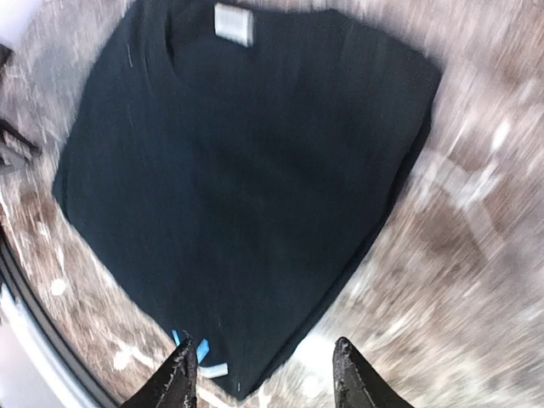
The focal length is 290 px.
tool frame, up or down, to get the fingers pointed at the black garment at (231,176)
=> Up
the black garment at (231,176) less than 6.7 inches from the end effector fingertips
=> Yes
